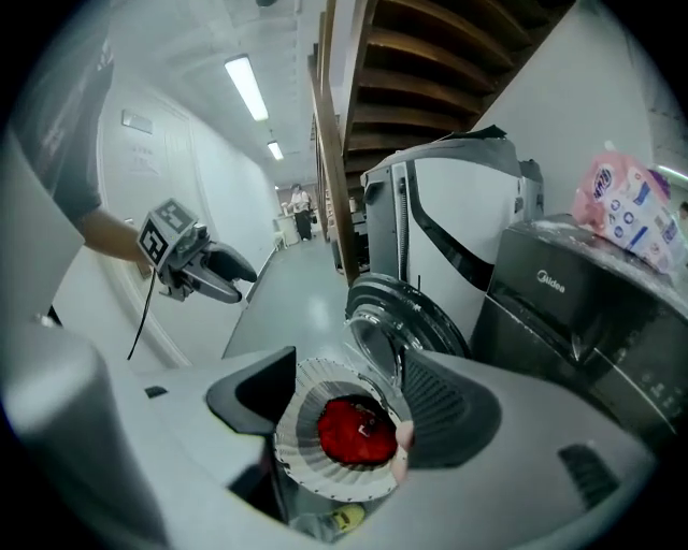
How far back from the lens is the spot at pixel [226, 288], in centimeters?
20.4 centimeters
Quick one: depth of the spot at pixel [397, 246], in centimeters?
66.3 centimeters
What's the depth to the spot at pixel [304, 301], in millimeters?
1669 millimeters
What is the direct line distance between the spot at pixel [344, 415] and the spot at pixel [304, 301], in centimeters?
123.9 centimeters
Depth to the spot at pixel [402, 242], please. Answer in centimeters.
62.7 centimeters
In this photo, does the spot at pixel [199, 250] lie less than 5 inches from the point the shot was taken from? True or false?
false
